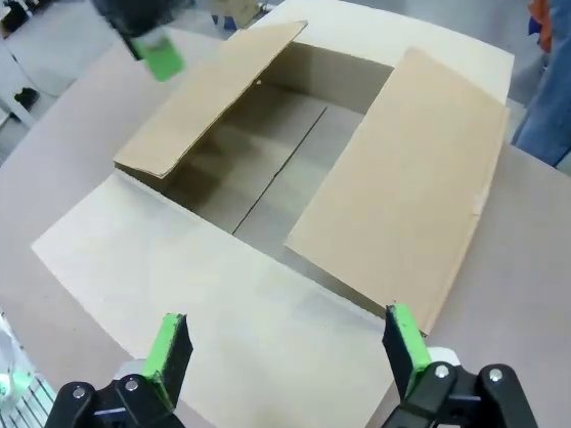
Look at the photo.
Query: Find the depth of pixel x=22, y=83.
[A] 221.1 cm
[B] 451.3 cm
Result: A
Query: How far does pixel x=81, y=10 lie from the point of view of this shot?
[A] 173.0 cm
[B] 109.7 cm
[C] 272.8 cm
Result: C
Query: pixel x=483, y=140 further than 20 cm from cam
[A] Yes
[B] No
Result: A
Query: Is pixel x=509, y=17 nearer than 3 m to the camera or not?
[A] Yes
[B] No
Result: A
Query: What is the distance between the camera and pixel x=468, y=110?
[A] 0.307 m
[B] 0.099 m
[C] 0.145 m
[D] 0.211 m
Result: A
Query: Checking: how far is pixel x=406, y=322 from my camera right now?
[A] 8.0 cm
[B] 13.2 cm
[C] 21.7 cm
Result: B
